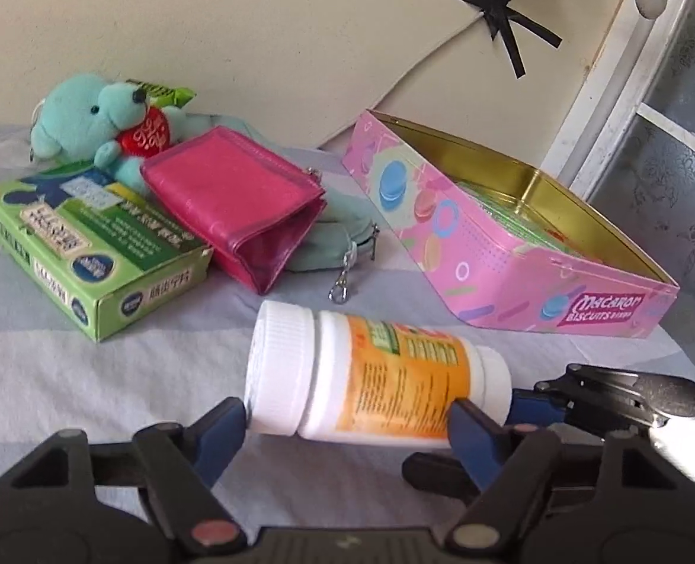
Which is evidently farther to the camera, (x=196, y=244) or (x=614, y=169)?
(x=614, y=169)

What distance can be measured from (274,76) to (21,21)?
0.945ft

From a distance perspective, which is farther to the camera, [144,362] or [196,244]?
[196,244]

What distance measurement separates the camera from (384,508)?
168mm

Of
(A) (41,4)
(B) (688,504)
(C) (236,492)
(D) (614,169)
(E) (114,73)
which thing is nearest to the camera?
(B) (688,504)

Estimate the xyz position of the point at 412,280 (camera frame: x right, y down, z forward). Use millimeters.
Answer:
(49, -2, 331)

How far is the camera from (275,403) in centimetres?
13.5

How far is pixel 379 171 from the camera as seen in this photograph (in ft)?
1.41

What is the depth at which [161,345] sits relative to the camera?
0.642ft

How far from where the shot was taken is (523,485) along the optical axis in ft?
0.23

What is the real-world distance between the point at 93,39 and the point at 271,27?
0.19 metres

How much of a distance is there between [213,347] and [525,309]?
0.22m

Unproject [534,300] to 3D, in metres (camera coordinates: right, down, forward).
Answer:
(0.138, 0.013, 0.305)

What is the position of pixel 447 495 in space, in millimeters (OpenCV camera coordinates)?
(43, 91, 170)

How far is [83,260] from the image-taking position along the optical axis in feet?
0.59

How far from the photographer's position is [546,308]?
0.32 metres

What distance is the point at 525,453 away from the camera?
0.278ft

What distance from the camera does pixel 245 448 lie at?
0.17 metres

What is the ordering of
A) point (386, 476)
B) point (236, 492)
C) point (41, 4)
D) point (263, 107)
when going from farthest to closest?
point (263, 107) → point (41, 4) → point (386, 476) → point (236, 492)

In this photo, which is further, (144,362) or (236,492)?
(144,362)

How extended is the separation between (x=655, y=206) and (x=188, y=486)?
2.511ft

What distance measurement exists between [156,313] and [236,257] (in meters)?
0.05

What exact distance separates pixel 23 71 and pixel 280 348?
0.42 metres
